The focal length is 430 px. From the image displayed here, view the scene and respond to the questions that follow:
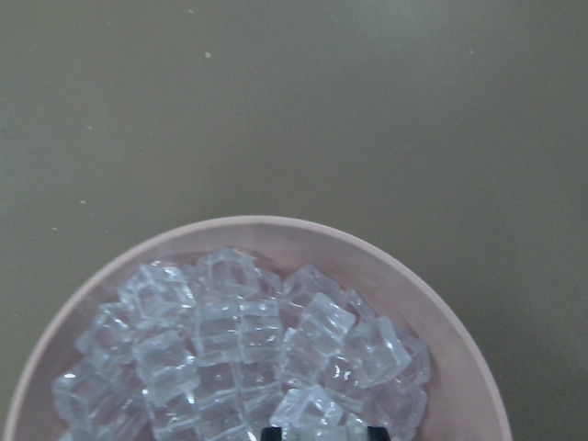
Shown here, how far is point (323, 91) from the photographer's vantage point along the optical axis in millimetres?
287

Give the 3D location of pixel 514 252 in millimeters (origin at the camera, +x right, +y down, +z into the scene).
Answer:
(140, 19, 272)

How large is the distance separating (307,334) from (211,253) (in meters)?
0.06

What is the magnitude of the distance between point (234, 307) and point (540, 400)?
0.652ft

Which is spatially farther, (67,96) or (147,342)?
(67,96)

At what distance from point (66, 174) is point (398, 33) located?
9.51 inches

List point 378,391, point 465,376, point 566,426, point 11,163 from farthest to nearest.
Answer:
1. point 11,163
2. point 566,426
3. point 378,391
4. point 465,376

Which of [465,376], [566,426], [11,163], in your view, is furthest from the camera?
[11,163]

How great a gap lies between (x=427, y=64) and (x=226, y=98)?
13.8 centimetres

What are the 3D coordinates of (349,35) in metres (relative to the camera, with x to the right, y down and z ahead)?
(0.038, -0.128, 0.292)

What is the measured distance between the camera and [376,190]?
278mm

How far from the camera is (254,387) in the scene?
0.21 m

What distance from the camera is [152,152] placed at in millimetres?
283

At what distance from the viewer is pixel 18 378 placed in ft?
0.87

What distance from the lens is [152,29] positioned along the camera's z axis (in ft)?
0.96

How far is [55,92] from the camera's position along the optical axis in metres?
0.29

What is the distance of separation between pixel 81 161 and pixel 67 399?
16.0cm

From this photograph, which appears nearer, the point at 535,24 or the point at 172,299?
the point at 172,299

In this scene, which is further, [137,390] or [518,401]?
[518,401]

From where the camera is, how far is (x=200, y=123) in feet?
0.94

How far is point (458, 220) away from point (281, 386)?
0.15 meters

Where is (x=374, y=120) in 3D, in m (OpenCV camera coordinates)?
(0.053, -0.068, 0.284)

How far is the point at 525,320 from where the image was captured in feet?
0.87
